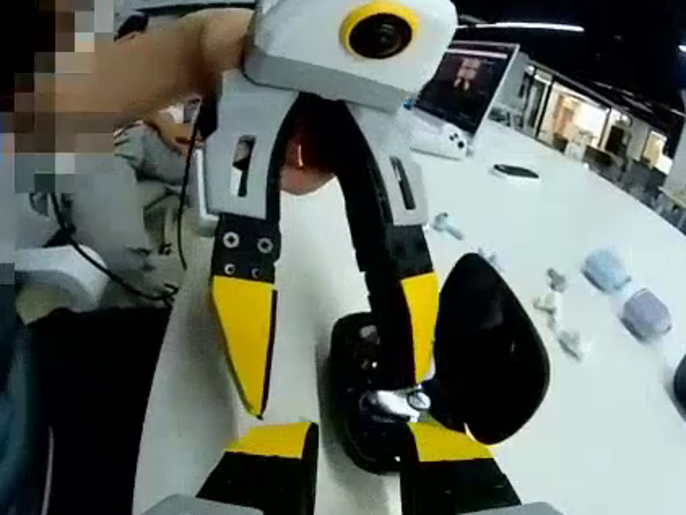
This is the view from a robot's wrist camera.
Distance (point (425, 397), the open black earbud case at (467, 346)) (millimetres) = 30
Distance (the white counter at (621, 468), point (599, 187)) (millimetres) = 893
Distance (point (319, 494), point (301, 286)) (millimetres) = 135
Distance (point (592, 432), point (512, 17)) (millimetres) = 5701
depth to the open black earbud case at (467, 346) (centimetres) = 15
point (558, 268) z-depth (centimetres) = 30
